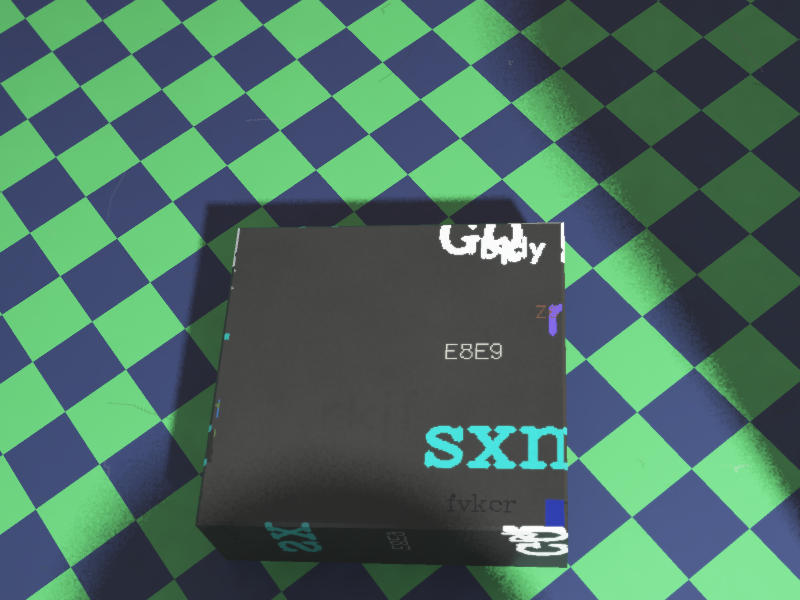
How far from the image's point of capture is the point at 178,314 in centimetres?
31.5

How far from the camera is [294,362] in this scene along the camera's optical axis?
0.886ft

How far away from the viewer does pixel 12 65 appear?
0.37 metres

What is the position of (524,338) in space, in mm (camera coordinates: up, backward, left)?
(-9, -266, -29)

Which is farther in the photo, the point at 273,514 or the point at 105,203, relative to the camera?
the point at 105,203

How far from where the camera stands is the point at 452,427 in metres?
0.26

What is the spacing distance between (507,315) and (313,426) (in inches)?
2.05

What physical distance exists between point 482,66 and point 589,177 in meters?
0.05

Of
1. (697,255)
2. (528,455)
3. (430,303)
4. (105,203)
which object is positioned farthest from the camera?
(105,203)

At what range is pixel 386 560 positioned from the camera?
0.889 feet

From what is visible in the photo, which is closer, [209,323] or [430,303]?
[430,303]

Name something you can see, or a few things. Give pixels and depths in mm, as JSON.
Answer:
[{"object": "box", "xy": [392, 397], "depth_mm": 263}]

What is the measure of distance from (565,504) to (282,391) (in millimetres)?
70

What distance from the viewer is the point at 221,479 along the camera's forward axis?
25.8 centimetres

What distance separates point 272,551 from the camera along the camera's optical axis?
0.27 m

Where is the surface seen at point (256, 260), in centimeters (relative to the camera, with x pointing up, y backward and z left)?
(1.0, -28.5, 3.6)

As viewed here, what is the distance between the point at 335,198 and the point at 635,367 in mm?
97

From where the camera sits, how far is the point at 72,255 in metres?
0.33
